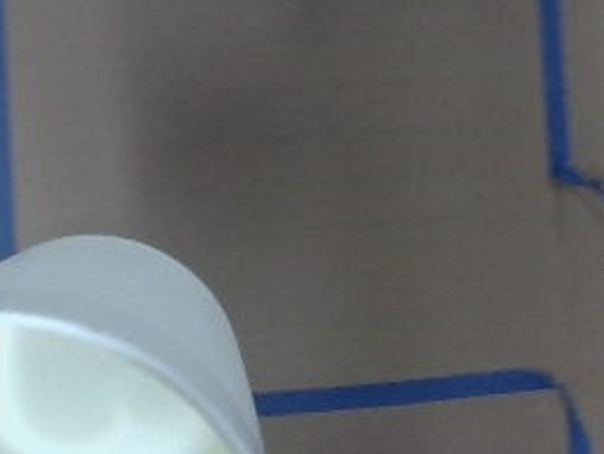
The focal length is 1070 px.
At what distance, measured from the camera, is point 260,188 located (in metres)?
0.455

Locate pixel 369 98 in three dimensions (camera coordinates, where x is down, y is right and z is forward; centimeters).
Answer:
(-5.5, 2.9, 46.1)

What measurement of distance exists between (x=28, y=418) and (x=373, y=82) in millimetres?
275

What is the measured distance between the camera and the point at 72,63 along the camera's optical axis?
0.440m

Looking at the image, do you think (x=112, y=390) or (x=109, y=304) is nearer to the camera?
(x=109, y=304)

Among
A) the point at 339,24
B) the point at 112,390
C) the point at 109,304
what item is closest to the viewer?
the point at 109,304

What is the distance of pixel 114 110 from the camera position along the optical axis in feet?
1.454

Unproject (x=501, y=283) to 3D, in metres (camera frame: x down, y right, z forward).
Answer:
(0.024, 0.084, 0.474)

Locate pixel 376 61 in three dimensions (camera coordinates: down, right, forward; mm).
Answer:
(-71, 32, 461)

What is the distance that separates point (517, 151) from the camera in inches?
18.62

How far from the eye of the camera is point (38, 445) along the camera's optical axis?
0.728 ft

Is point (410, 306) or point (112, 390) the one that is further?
point (410, 306)

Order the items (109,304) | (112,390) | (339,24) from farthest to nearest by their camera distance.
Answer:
(339,24)
(112,390)
(109,304)

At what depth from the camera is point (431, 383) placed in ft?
1.541

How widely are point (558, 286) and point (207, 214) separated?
155 mm

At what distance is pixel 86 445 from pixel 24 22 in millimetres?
259

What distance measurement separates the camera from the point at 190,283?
0.712 ft

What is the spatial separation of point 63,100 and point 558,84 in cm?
21.3

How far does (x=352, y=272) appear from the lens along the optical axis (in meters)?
0.462

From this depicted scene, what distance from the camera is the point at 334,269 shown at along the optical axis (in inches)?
18.15

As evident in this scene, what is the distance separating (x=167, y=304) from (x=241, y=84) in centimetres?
27.7

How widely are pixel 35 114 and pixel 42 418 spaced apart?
24.0 cm

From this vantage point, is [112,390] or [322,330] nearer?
[112,390]
